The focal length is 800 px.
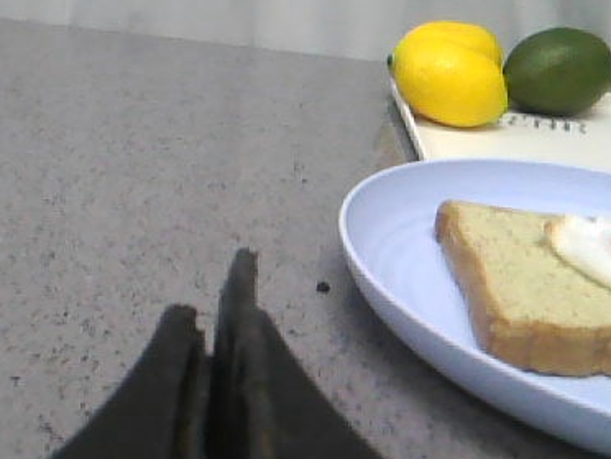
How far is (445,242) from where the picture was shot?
372mm

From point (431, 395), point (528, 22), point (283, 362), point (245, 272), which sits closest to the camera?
point (283, 362)

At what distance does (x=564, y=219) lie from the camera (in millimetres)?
365

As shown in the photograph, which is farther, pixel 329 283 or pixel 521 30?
pixel 521 30

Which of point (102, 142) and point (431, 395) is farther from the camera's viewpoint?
point (102, 142)

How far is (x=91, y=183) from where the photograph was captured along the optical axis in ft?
1.365

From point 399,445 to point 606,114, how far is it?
0.485 m

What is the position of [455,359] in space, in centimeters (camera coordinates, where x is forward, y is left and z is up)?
(26.1, -4.6, -4.0)

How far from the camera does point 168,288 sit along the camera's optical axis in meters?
0.326

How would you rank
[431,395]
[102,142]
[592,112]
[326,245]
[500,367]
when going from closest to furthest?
[500,367]
[431,395]
[326,245]
[102,142]
[592,112]

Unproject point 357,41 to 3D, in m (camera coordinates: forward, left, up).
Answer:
(0.765, -0.049, 0.178)

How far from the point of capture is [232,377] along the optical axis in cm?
10.6

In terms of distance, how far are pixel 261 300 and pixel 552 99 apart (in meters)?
0.373

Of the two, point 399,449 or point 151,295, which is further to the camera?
point 151,295

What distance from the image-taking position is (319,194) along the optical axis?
443 millimetres

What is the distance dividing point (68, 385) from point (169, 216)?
0.468 feet

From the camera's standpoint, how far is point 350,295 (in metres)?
0.343

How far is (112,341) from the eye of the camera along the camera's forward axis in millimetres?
286

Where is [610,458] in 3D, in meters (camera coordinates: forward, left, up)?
(0.270, -0.094, -0.071)

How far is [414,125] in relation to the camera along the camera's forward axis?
533mm

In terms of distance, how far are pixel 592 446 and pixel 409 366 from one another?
0.070 m

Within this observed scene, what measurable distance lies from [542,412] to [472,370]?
2.2 centimetres

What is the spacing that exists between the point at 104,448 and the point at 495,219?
0.314 meters
